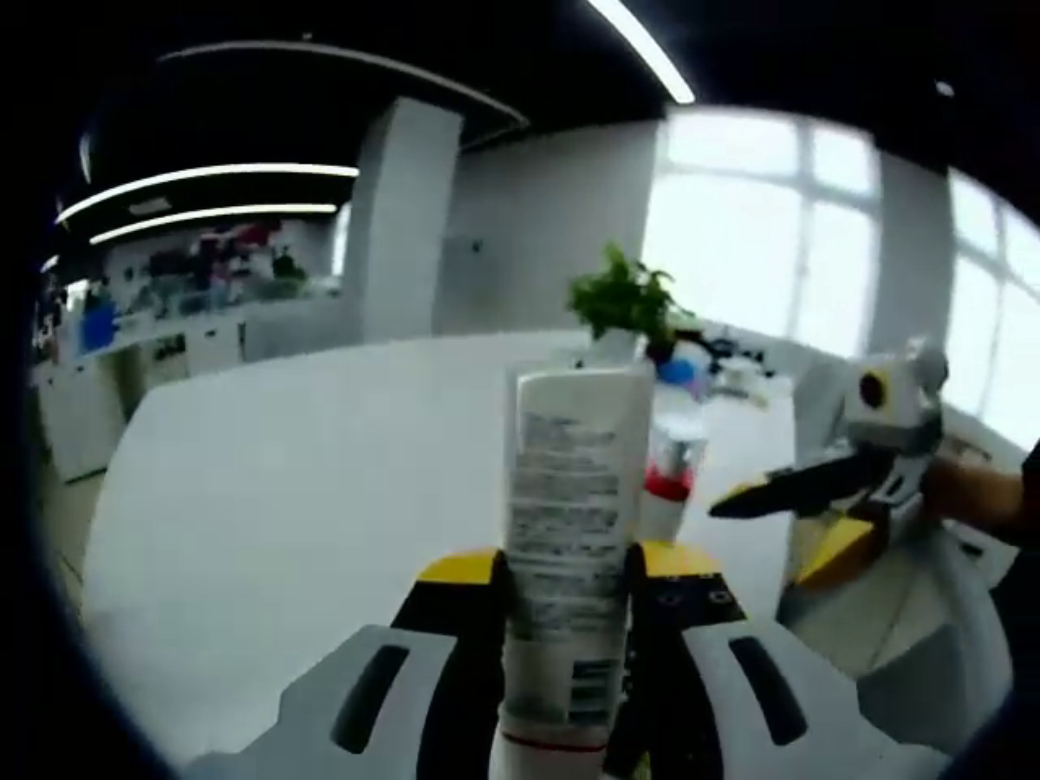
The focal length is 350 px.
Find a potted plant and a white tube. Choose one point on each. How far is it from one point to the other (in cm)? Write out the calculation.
Potted plant: at (623, 301), depth ≈ 97.4 cm
White tube: at (582, 418), depth ≈ 9.8 cm
Offset in the image plane ≈ 35.7 cm
Depth offset = 97.4 - 9.8 = 87.6 cm
Straight-line distance = sqrt(offset in the image plane^2 + depth offset^2) = sqrt(35.7^2 + 87.6^2) = 94.6 cm
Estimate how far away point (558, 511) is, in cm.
10.1
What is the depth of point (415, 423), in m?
0.527
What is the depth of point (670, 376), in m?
0.956
